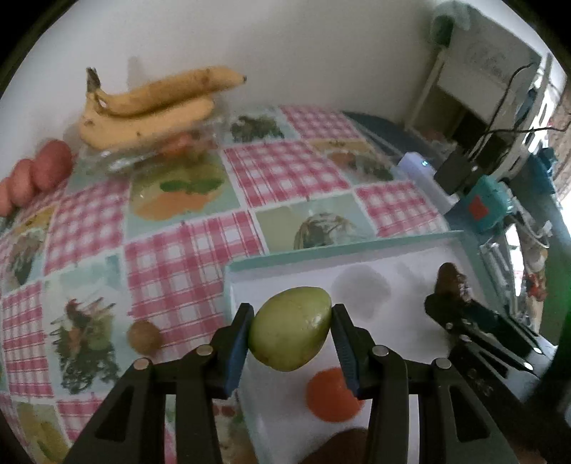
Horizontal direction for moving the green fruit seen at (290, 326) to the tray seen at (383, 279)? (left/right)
right
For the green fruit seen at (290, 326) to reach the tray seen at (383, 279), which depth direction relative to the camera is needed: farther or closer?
farther
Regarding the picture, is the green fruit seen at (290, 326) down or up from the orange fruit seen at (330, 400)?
up
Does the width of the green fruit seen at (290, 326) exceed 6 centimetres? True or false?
false
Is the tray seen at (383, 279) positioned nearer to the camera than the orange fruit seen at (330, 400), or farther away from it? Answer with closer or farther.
farther
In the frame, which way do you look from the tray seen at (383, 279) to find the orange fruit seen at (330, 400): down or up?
down
